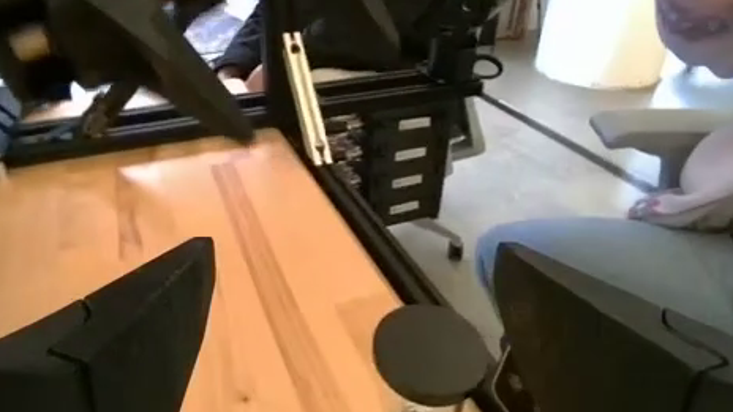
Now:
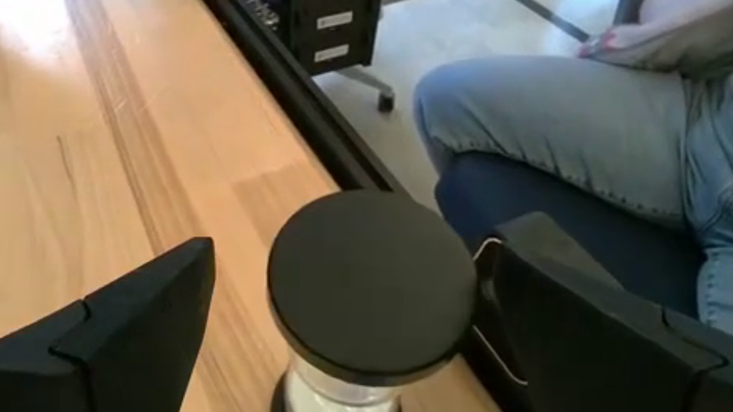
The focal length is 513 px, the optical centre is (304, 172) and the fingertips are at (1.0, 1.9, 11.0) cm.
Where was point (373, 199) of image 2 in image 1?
[431, 305]
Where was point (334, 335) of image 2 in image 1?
[410, 371]
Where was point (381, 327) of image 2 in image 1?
[434, 369]
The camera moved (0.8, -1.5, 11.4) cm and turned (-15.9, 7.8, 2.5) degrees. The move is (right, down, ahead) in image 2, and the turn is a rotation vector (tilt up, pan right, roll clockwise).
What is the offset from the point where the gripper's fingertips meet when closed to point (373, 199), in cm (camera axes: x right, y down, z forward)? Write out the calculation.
In image 1: (431, 305)
Lens distortion: small
Corrected for the turn = (431, 305) rotated by (15.9, -7.8, -2.5) degrees = (358, 154)
Shift in y = 154 - 199 = -45 px
Pixels from centre = 154 - 172 = -18 px
Depth = (focal length × move down - pixels from centre × move ahead) / shift = (513 × (-1.5) - (-18) × 11.4) / (-45) = (-769.5 - (-205.2)) / (-45) = -564.3 / (-45) = 12.5 cm
Right of the camera = (x - centre x) × depth / focal length = (373 - 304) × 12.5 / 513 = 1.7 cm
Down from the camera = (y - centre y) × depth / focal length = (199 - 172) × 12.5 / 513 = 0.7 cm
From the fingertips = (right, down, depth) - fingertips = (1.7, 0.7, 12.5) - (1.0, 1.9, 11.0) = (0.7, -1.2, 1.5) cm
Is that point where the fingertips would close? no
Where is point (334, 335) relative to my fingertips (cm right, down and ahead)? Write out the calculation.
In image 1: (410, 371)
Lens distortion: small
Corrected for the turn = (410, 371) rotated by (15.9, -7.8, -2.5) degrees = (339, 214)
Shift in y = 214 - 335 = -121 px
Pixels from centre = 214 - 172 = 42 px
Depth = (focal length × move down - pixels from centre × move ahead) / shift = (513 × (-1.5) - 42 × 11.4) / (-121) = (-769.5 - 478.8) / (-121) = -1248.3 / (-121) = 10.3 cm
Right of the camera = (x - centre x) × depth / focal length = (334 - 304) × 10.3 / 513 = 0.6 cm
Down from the camera = (y - centre y) × depth / focal length = (335 - 172) × 10.3 / 513 = 3.3 cm
From the fingertips = (right, down, depth) - fingertips = (0.6, 3.3, 10.3) - (1.0, 1.9, 11.0) = (-0.4, 1.4, -0.7) cm
Is that point where the fingertips would close? maybe
